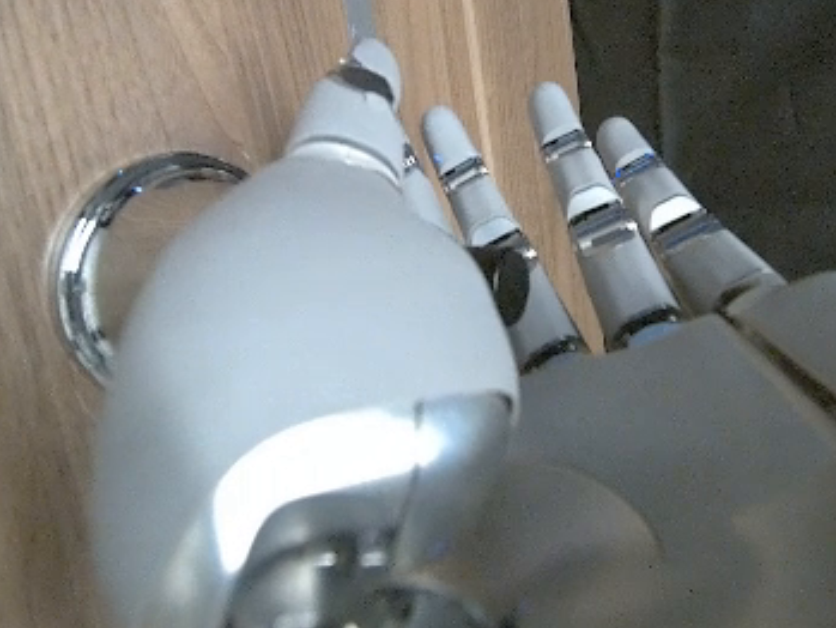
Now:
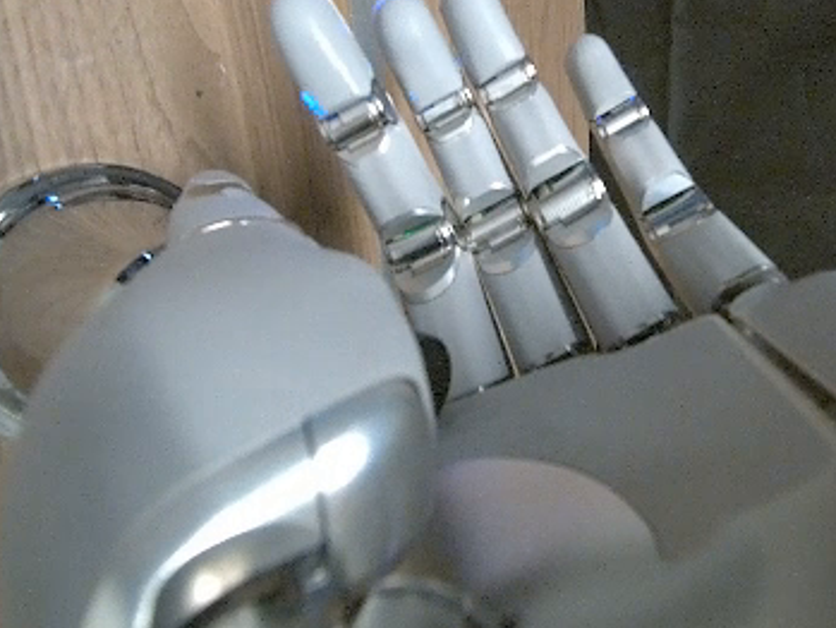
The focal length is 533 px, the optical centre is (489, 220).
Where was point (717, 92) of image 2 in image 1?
[709, 116]
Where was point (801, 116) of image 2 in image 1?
[793, 134]
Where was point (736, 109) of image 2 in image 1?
[729, 131]
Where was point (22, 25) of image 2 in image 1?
[65, 146]
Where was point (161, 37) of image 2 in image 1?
[189, 136]
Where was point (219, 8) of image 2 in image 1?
[240, 100]
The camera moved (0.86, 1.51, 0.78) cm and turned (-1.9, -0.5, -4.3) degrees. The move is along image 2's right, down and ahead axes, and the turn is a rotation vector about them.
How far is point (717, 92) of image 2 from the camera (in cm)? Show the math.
Match in image 1: (709, 116)
Lens distortion: small, but non-square pixels can throw off triangulation
Estimated depth ~ 42.2 cm
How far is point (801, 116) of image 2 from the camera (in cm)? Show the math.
Match in image 1: (793, 134)
Lens distortion: small, but non-square pixels can throw off triangulation
Estimated depth ~ 39.3 cm
